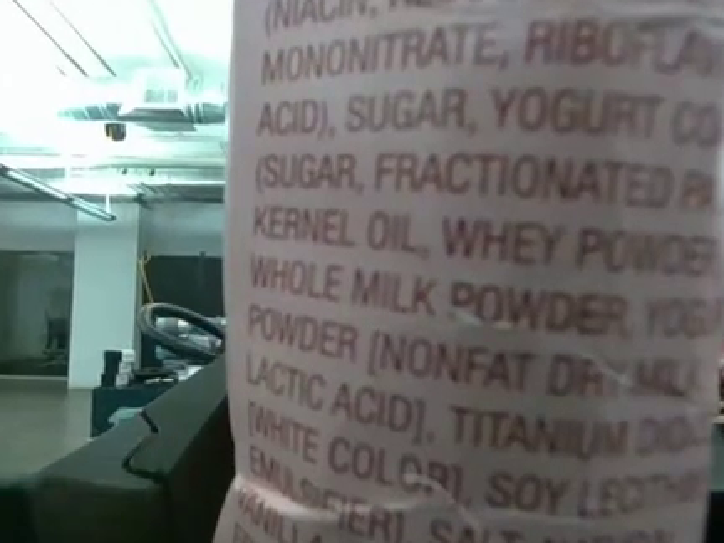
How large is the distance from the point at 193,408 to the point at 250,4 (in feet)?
0.17

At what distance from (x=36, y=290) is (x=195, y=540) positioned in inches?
216.55

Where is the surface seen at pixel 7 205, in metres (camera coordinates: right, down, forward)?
(-3.209, -0.600, 4.551)

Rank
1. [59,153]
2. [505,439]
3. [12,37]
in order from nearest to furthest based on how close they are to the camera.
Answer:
[505,439], [12,37], [59,153]

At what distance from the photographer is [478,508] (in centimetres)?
5.4

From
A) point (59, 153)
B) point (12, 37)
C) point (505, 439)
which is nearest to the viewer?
point (505, 439)

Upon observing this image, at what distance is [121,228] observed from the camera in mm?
4874

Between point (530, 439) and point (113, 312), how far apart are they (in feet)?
17.54

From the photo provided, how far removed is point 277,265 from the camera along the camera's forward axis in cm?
6.1

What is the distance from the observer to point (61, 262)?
476.7 cm

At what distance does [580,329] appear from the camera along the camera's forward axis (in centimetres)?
5.3

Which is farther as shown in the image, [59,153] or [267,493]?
[59,153]

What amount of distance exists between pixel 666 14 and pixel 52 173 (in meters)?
5.42

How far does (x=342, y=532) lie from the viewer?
58 mm

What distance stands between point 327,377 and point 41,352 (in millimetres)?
5531

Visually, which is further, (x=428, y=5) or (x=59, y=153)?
(x=59, y=153)

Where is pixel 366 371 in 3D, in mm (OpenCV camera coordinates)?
(0, 10, 56)

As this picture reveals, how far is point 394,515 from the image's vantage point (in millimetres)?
56

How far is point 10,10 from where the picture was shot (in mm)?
3078

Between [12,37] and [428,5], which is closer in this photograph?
[428,5]

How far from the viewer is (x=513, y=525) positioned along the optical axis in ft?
0.18

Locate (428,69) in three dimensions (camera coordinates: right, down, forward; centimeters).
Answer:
(0.6, -2.0, 5.4)

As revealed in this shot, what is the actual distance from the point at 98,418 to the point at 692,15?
3.05m
